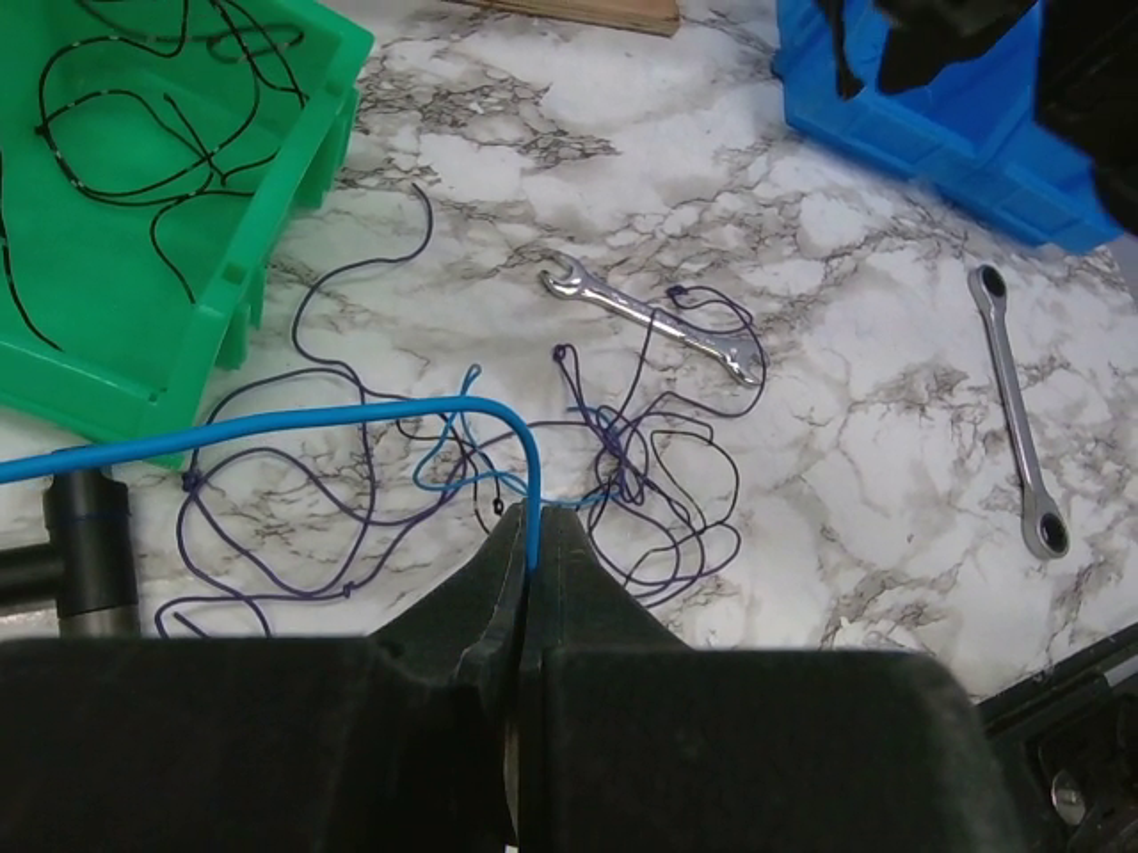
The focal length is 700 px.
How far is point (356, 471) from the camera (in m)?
0.303
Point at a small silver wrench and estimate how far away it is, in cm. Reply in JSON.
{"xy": [1044, 528], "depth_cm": 49.7}
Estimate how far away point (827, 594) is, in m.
0.398
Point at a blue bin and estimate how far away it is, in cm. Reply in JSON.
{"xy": [962, 132], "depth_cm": 51.3}
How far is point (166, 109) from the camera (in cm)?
30.6
